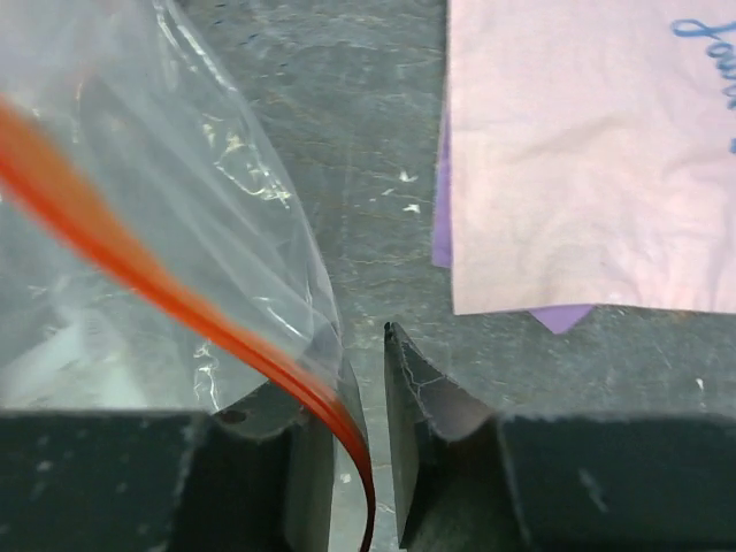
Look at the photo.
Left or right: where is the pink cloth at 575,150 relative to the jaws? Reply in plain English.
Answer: To center on the pink cloth at 575,150, the arm must translate right.
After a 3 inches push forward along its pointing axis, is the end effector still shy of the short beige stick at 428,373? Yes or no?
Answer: I can't find the short beige stick in this picture.
